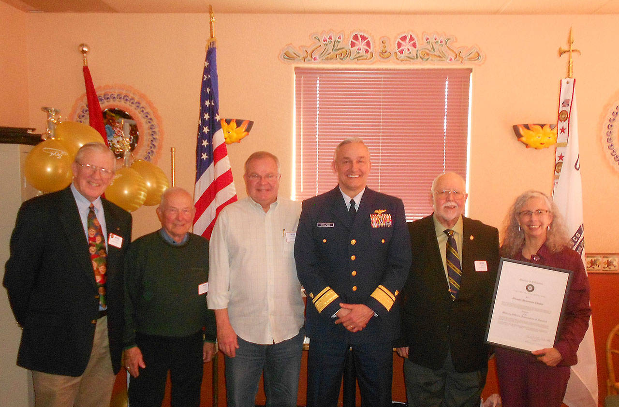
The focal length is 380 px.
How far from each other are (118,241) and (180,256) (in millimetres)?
336

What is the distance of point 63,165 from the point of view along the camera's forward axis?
8.43ft

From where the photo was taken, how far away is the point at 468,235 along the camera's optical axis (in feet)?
6.75

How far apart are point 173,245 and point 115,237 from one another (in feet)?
1.00

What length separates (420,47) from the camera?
3.98m

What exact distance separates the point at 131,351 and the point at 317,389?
1023 millimetres

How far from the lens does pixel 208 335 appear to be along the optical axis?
2238mm

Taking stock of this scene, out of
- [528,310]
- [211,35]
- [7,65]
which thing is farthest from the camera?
[7,65]

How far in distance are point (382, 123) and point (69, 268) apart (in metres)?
3.22

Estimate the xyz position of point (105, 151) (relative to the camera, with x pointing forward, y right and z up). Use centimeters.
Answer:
(202, -108, 27)

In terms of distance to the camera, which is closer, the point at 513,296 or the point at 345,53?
the point at 513,296

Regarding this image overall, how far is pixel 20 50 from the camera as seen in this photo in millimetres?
4020

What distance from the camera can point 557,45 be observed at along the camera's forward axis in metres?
3.92

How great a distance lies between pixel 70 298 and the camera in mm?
1886

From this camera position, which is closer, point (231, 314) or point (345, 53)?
point (231, 314)

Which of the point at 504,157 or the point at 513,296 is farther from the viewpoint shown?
the point at 504,157

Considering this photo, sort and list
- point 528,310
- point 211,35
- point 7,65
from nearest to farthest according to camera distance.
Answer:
1. point 528,310
2. point 211,35
3. point 7,65

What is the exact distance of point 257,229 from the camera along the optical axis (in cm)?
210

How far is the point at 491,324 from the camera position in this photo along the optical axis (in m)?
1.97

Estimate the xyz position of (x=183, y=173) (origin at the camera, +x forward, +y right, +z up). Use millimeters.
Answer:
(4156, -1365, 322)

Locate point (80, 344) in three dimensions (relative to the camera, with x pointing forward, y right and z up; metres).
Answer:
(1.90, -1.13, -0.70)

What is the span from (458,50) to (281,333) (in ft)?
11.2

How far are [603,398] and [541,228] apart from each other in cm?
224
